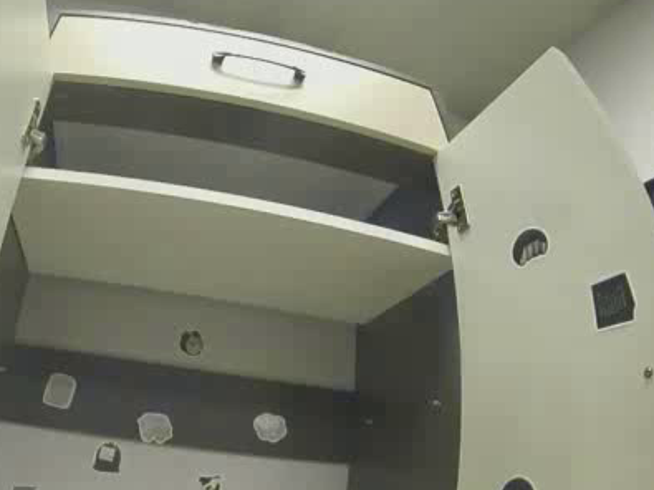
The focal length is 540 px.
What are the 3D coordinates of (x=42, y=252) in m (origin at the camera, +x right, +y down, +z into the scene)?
(-0.350, 0.000, 0.593)

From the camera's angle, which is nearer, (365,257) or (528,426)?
(528,426)

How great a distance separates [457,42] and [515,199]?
1724 mm

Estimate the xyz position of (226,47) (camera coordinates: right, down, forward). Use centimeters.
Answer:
(-10.5, -30.1, 65.9)

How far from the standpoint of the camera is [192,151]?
2.255ft

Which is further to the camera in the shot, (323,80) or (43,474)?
(323,80)

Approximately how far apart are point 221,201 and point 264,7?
1621 millimetres

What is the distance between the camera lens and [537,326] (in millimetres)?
447

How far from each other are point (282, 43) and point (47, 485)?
29.40 inches

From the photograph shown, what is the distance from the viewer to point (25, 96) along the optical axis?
1.394ft

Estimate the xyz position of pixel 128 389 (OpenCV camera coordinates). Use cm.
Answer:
(-25.5, 21.3, 62.6)

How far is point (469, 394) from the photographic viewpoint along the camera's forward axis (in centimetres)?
50.8

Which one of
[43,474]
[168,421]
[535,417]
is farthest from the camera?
[168,421]

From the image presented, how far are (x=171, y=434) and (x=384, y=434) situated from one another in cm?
28.3

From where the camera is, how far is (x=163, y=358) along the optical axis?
0.667 m

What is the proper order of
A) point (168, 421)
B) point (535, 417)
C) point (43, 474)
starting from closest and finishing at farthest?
point (535, 417)
point (43, 474)
point (168, 421)

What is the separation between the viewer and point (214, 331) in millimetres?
717

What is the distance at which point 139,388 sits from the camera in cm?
63.4

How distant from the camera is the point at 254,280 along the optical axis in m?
0.682

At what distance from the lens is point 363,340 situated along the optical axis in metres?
0.785

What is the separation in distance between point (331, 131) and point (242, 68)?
139 millimetres

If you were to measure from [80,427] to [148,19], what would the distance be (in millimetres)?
640
